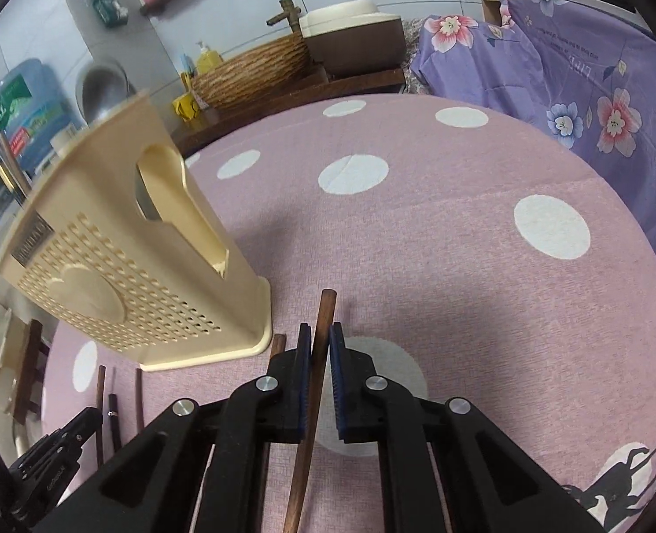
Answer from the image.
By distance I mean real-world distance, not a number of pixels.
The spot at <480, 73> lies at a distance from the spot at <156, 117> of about 63.1 cm.
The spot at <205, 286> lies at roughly 11.7 cm from the camera.
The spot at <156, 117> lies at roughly 9.4 cm from the camera.
